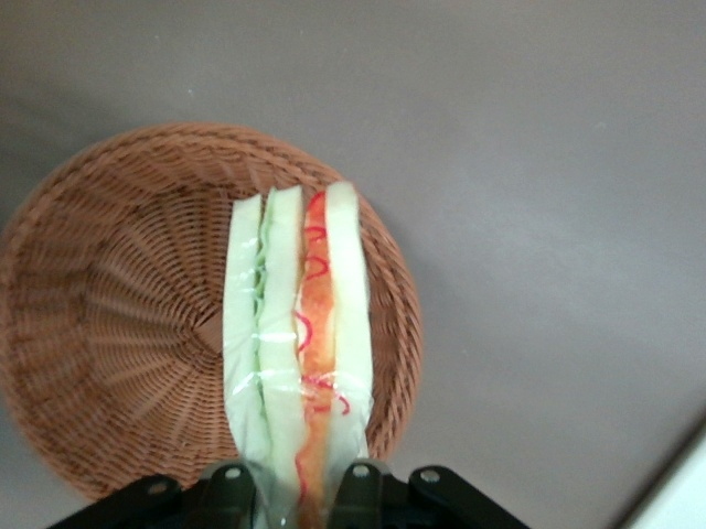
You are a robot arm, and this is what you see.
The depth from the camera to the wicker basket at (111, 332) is 0.317m.
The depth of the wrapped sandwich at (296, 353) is 0.123m.
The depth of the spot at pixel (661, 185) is 0.313m.
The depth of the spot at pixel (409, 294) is 0.274m.
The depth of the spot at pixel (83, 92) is 0.308m.
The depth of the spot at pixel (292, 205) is 0.146m.
